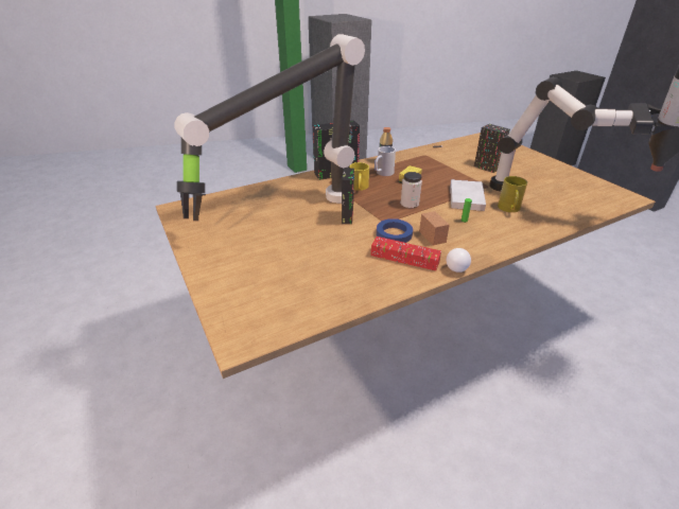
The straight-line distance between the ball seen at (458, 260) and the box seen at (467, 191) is 0.47 metres.
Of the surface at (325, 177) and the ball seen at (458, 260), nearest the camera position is the ball seen at (458, 260).
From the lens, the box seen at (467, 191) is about 1.54 metres away.
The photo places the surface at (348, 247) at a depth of 1.30 metres.
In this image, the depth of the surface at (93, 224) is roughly 2.57 metres.
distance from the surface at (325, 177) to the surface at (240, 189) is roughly 0.33 metres
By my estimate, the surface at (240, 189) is 1.61 metres from the camera.
